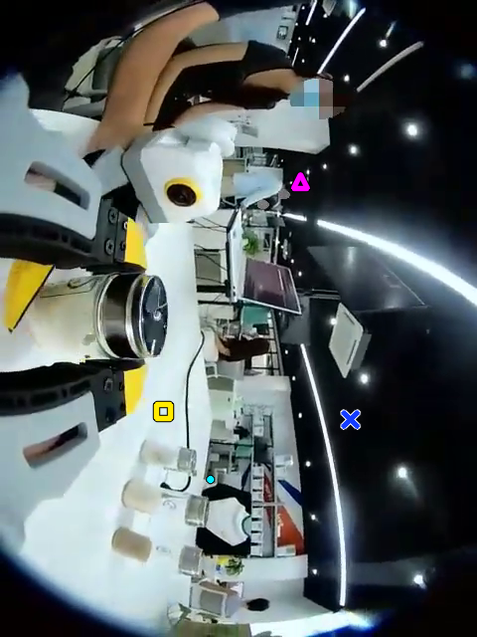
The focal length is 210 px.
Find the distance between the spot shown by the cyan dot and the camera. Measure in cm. 315 cm or so.
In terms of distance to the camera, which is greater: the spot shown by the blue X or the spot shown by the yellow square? The spot shown by the blue X is farther.
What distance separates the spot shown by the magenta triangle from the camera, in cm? Depth: 509 cm.
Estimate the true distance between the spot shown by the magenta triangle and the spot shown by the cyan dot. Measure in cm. I'd say 776 cm.
